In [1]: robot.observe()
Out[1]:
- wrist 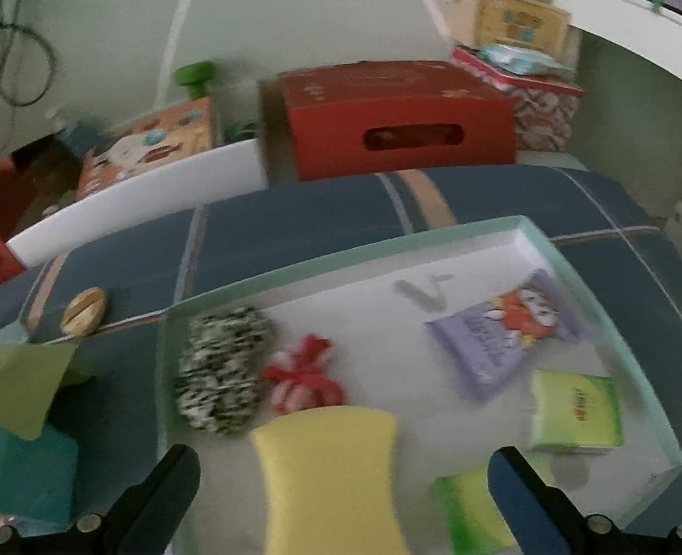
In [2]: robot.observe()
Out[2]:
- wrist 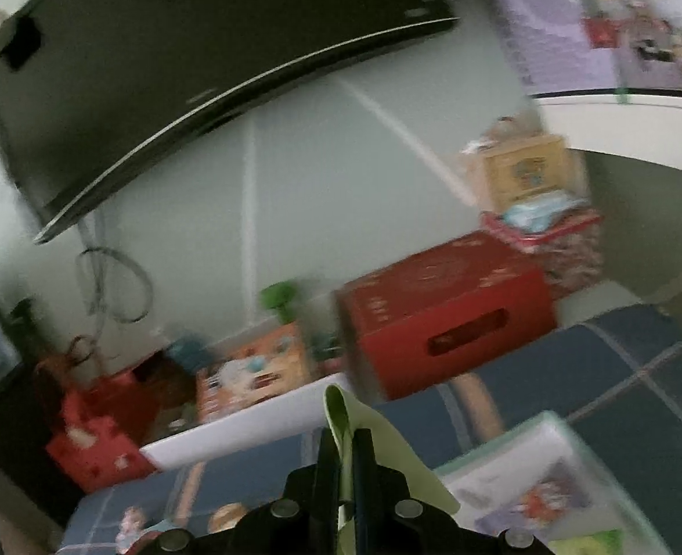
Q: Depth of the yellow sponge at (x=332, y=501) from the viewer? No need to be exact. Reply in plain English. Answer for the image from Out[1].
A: From the look of it, the yellow sponge at (x=332, y=501) is 0.14 m from the camera.
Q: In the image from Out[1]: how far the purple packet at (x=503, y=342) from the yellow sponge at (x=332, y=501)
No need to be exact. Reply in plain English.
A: The straight-line distance between the purple packet at (x=503, y=342) and the yellow sponge at (x=332, y=501) is 0.13 m.
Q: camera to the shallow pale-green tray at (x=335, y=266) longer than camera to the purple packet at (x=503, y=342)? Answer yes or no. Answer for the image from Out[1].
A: Yes.
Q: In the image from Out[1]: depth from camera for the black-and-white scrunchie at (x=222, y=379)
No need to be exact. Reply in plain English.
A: The camera sees the black-and-white scrunchie at (x=222, y=379) at a depth of 0.18 m.
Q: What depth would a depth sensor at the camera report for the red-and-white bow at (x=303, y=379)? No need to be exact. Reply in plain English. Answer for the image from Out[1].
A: The range from the camera to the red-and-white bow at (x=303, y=379) is 0.19 m.
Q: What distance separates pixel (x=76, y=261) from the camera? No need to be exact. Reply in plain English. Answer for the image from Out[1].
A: From where the picture was taken, pixel (x=76, y=261) is about 0.34 m away.
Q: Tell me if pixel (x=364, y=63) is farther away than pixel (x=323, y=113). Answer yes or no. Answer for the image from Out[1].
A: Yes.
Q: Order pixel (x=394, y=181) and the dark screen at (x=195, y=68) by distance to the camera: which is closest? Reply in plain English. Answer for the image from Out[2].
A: Of pixel (x=394, y=181) and the dark screen at (x=195, y=68), the camera is closer to the dark screen at (x=195, y=68).
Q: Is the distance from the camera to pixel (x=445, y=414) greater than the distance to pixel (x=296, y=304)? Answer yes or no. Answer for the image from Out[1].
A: No.
